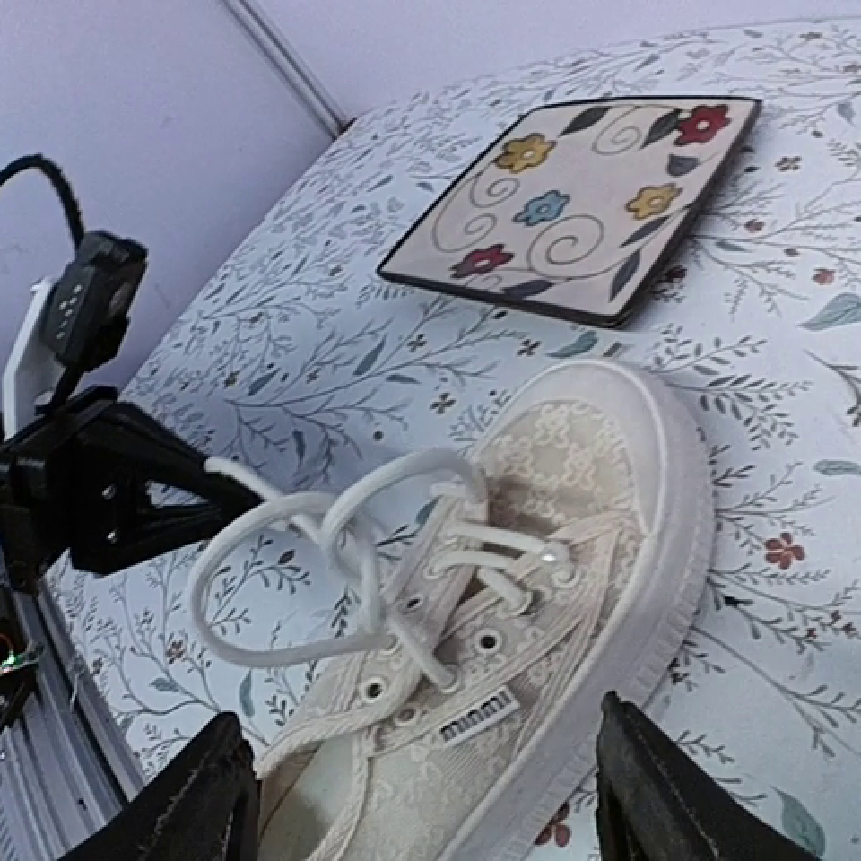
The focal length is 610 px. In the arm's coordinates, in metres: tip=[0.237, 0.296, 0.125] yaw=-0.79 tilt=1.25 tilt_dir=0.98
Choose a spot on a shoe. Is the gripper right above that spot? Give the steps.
Shoe: at (544, 592)
Going straight down, the gripper lands at: (617, 799)
Error right in the image ≈ 0.000 m
Error up in the image ≈ 0.059 m
Image right, in the arm's axes = (cos(yaw), sin(yaw)) = (cos(-0.79), sin(-0.79)) = (0.704, -0.710)
Image up, in the arm's axes = (-sin(yaw), cos(yaw)) = (0.710, 0.704)
Move = error right × image right + error up × image up = 0.000 × (0.704, -0.710) + 0.059 × (0.710, 0.704) = (0.042, 0.042) m
Target = tip + move = (0.237, 0.296) + (0.042, 0.042) = (0.279, 0.338) m
Distance to move = √(0.042² + 0.042²) = 0.059 m
Lined up (within 0.02 m)? 0.059 ≥ 0.02, so no
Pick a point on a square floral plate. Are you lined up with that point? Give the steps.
Square floral plate: at (583, 198)
Going straight down, the gripper lands at: (617, 799)
Error right in the image ≈ 0.060 m, ignoring height (the point only appears left of the landing spot because of the viewpoint)
Error up in the image ≈ 0.322 m
Image right, in the arm's axes = (cos(yaw), sin(yaw)) = (cos(-0.79), sin(-0.79)) = (0.704, -0.710)
Image up, in the arm's axes = (-sin(yaw), cos(yaw)) = (0.710, 0.704)
Move = error right × image right + error up × image up = 0.060 × (0.704, -0.710) + 0.322 × (0.710, 0.704) = (0.271, 0.184) m
Target = tip + move = (0.237, 0.296) + (0.271, 0.184) = (0.508, 0.480) m
Distance to move = √(0.271² + 0.184²) = 0.328 m
Lined up (within 0.02 m)? 0.328 ≥ 0.02, so no
